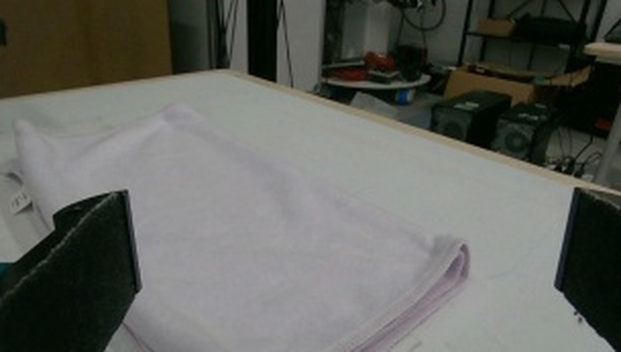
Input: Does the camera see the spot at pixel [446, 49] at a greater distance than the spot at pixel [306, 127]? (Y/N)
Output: Y
